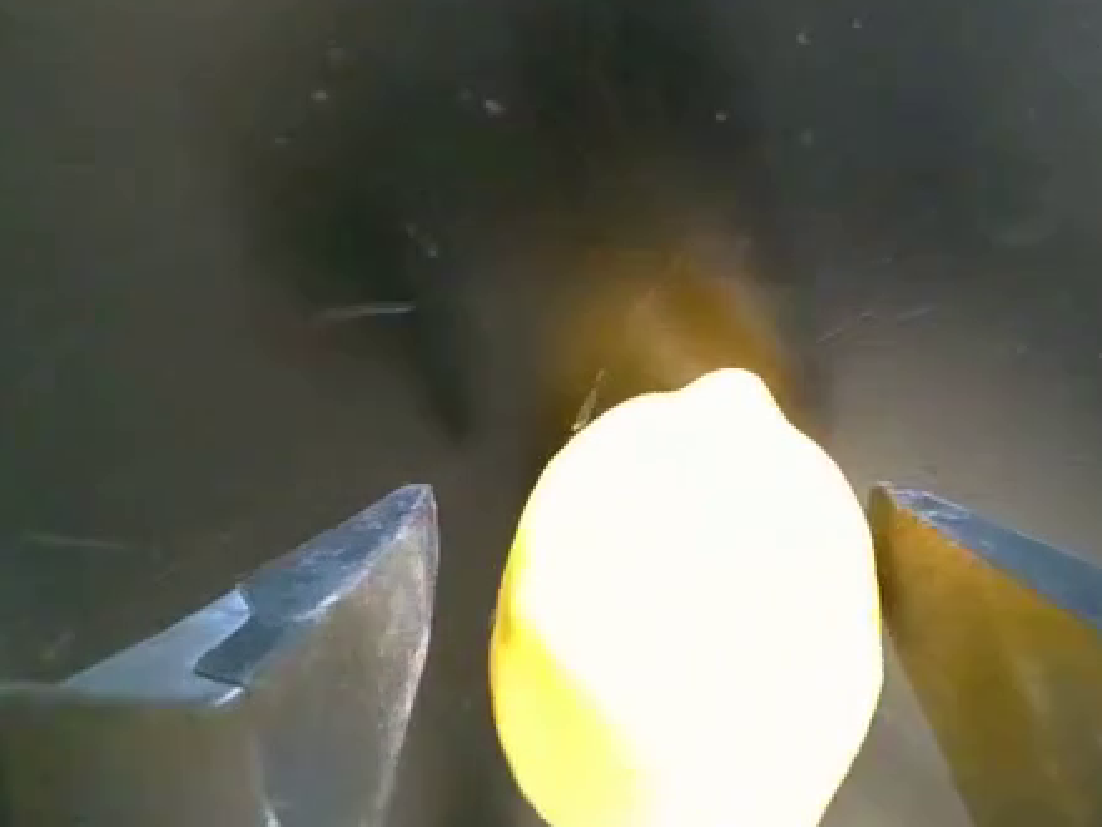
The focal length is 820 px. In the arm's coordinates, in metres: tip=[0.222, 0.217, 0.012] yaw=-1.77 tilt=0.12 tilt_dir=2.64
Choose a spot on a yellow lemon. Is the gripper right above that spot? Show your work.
Yellow lemon: at (690, 592)
Going straight down, the gripper lands at: (673, 519)
Error right in the image: about 0.001 m
Error up in the image: about 0.000 m
Image right, in the arm's axes = (cos(yaw), sin(yaw)) = (cos(-1.77), sin(-1.77)) = (-0.198, -0.980)
Image up, in the arm's axes = (-sin(yaw), cos(yaw)) = (0.980, -0.198)
Move = error right * image right + error up * image up = 0.001 * (-0.198, -0.980) + 0.000 * (0.980, -0.198) = (0.000, -0.001) m
Goal = tip + move = (0.222, 0.217) + (0.000, -0.001) = (0.222, 0.216) m
Distance to move = sqrt(0.000^2 + (-0.001)^2) = 0.001 m
Lined up (within 0.02 m)? 0.001 < 0.02, so yes
